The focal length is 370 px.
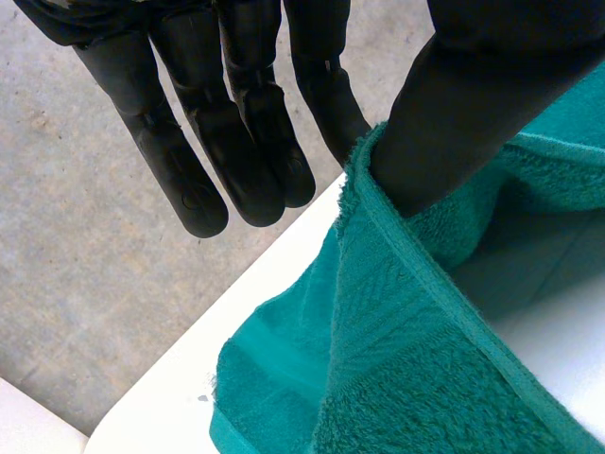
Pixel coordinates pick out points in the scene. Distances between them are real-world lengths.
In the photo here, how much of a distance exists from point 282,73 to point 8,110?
454 mm

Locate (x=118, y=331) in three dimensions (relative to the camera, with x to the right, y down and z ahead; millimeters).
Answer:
(-317, 174, 633)

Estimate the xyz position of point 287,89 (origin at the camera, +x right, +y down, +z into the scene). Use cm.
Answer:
(-3.0, -27.4, 71.9)

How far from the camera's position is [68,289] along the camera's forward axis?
0.604 m

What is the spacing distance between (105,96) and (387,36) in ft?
1.879

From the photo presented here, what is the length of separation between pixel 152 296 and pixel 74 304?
121 millimetres

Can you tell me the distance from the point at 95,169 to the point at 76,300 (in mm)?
218

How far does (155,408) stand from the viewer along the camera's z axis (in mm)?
486

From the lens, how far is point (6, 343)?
57.7cm

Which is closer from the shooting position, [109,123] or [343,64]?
[109,123]

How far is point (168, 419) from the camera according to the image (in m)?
0.428

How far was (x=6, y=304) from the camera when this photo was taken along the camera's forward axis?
57.5cm

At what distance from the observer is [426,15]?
2.704 ft

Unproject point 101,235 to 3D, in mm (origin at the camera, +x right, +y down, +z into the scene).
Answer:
(-338, 10, 618)

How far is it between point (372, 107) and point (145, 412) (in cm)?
68.8

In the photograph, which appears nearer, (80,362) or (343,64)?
(80,362)

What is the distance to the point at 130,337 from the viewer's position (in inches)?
25.22

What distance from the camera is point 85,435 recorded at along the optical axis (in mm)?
609

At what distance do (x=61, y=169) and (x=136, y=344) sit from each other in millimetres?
317

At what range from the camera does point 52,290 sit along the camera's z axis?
0.596 meters
